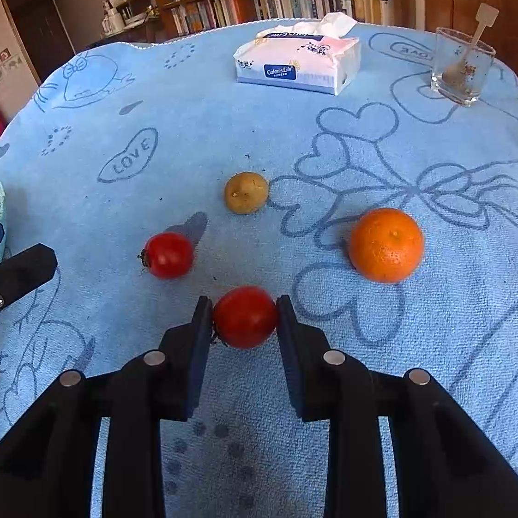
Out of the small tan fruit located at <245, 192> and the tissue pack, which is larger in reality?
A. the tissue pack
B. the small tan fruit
A
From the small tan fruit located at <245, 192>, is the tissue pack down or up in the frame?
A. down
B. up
B
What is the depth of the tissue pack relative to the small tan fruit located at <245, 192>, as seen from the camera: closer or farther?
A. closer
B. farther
B
